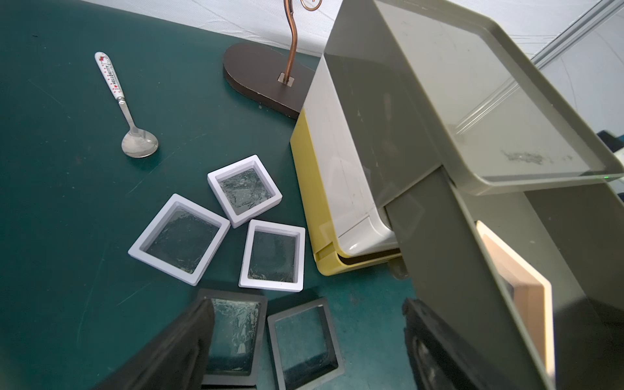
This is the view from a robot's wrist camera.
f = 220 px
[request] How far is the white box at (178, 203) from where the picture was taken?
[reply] 0.241 m
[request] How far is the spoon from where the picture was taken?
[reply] 0.256 m
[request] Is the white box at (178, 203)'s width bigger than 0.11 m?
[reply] no
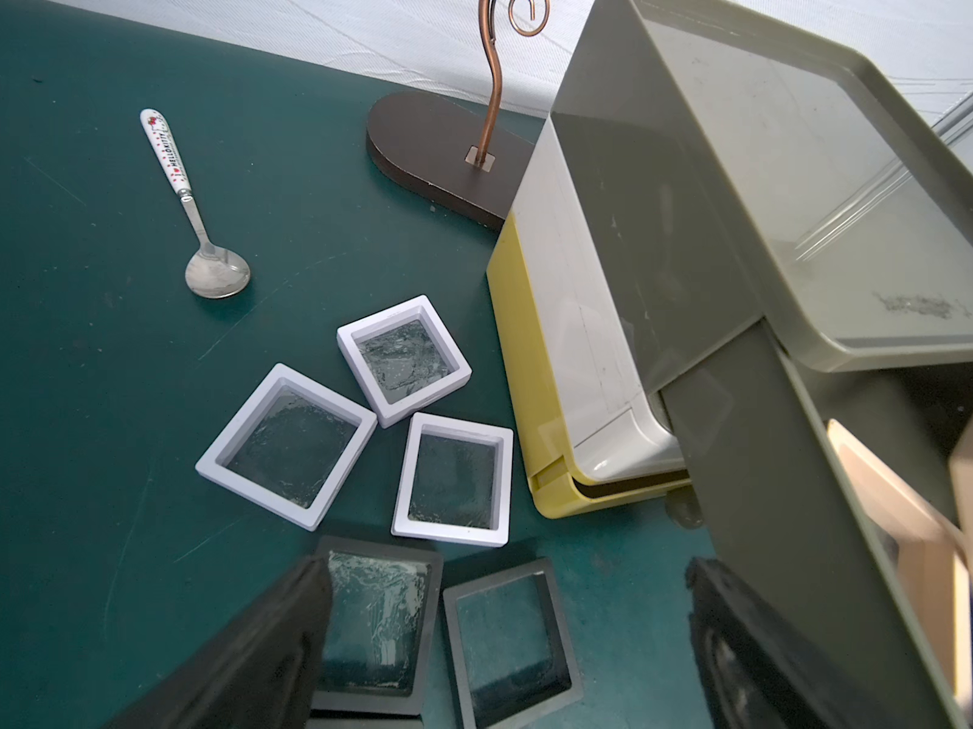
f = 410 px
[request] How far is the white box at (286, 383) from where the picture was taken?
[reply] 0.252 m
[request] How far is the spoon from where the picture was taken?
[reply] 0.266 m
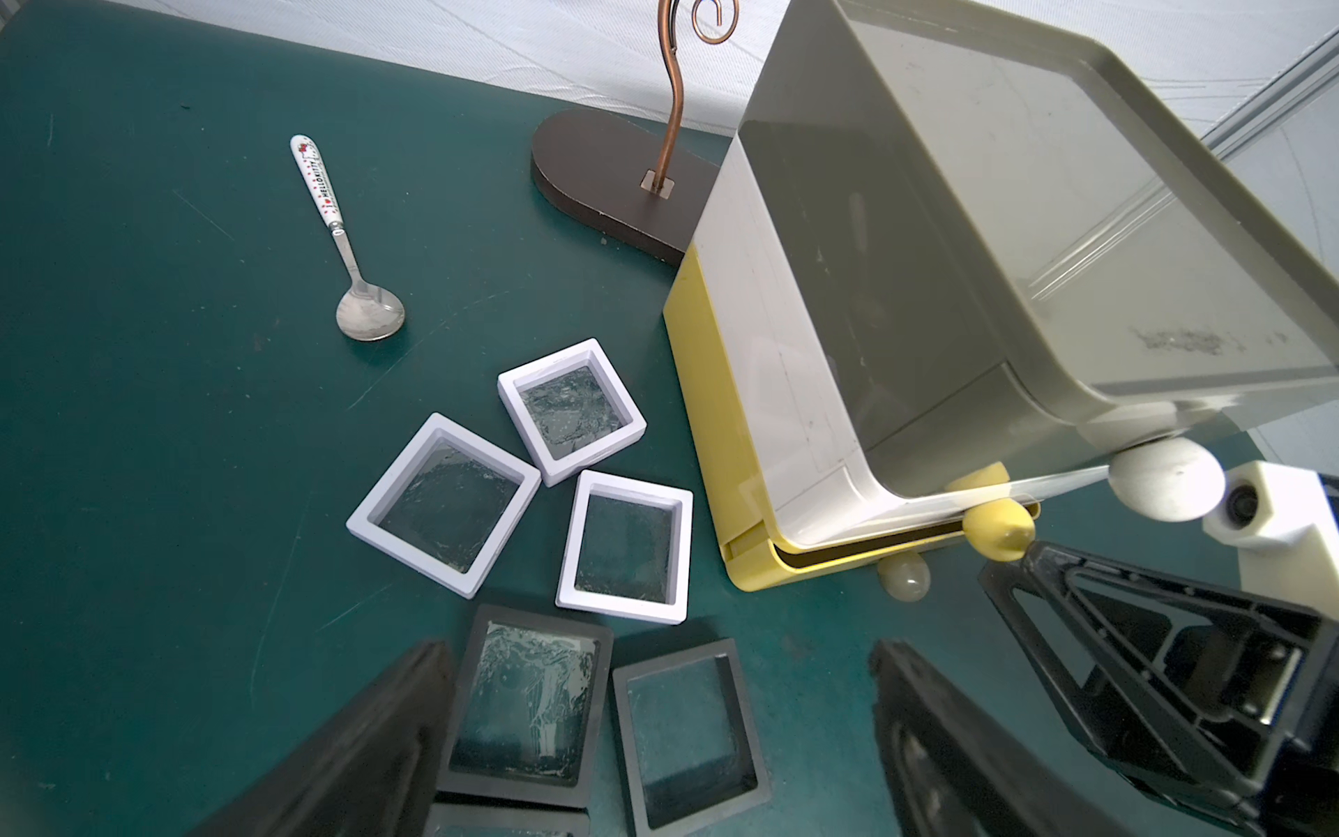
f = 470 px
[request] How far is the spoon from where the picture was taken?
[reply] 0.280 m
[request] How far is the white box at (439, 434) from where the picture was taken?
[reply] 0.262 m
